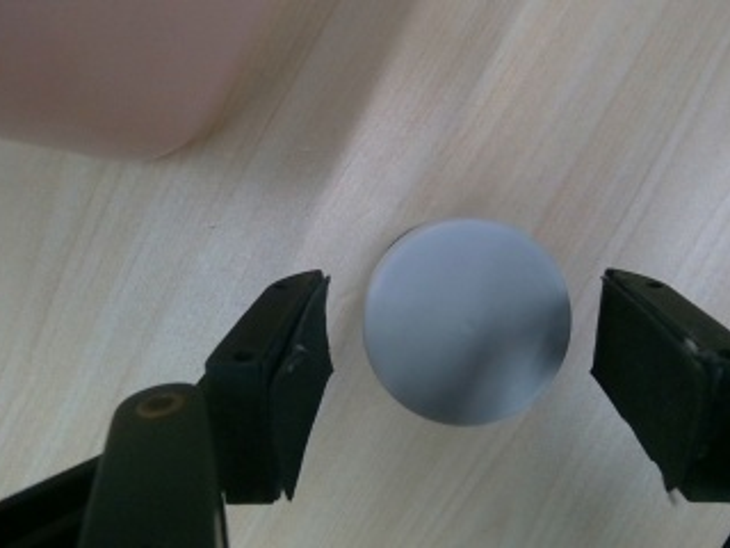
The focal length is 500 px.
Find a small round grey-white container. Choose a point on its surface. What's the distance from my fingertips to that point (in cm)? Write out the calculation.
Where the fingertips would meet: pixel (457, 307), depth ≈ 11.4 cm
Small round grey-white container: pixel (464, 320), depth ≈ 9.1 cm
Ahead = object depth - fingertip depth = 9.1 - 11.4 = -2.3 cm
Right of the fingertips ≈ -0.1 cm
Down from the fingertips ≈ 0.1 cm
Total distance = √(ahead² + right² + down²) = √((-2.3)² + (-0.1)² + 0.1²) = 2.3 cm
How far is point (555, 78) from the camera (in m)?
0.14
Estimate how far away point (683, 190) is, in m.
0.15
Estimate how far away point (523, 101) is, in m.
0.14
